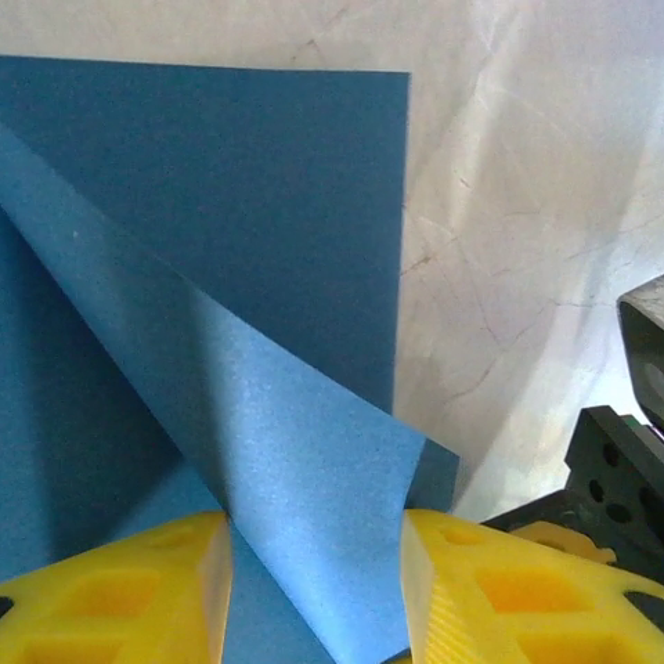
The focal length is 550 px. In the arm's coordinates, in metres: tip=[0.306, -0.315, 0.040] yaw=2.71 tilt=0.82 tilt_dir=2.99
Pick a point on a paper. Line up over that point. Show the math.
Paper: at (222, 208)
Going straight down, the gripper lands at: (295, 528)
Gap right in the image ≈ -0.003 m
Gap up in the image ≈ 0.055 m
Image right, in the arm's axes = (cos(yaw), sin(yaw)) = (cos(2.71), sin(2.71)) = (-0.908, 0.418)
Image up, in the arm's axes = (-sin(yaw), cos(yaw)) = (-0.418, -0.908)
Move = gap right * image right + gap up * image up = -0.003 * (-0.908, 0.418) + 0.055 * (-0.418, -0.908) = (-0.020, -0.051) m
Target = tip + move = (0.306, -0.315) + (-0.020, -0.051) = (0.286, -0.366) m
Length of the move = sqrt((-0.020)^2 + (-0.051)^2) = 0.055 m
Lined up before the move (within 0.02 m)? 0.055 >= 0.02, so no
